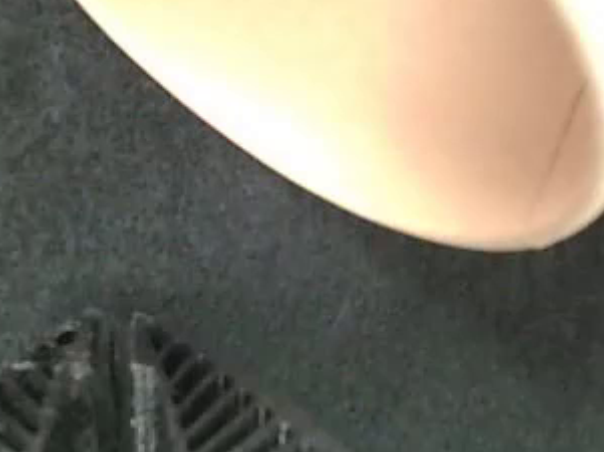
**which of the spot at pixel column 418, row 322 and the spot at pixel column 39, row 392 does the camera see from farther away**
spot at pixel column 418, row 322

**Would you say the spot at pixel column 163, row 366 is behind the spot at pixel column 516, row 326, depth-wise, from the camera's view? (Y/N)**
N.

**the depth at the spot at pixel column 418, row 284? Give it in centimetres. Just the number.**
15.0

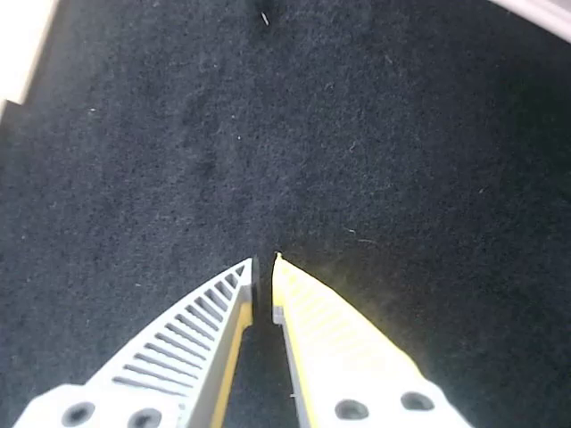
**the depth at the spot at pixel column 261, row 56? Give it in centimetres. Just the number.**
14.5

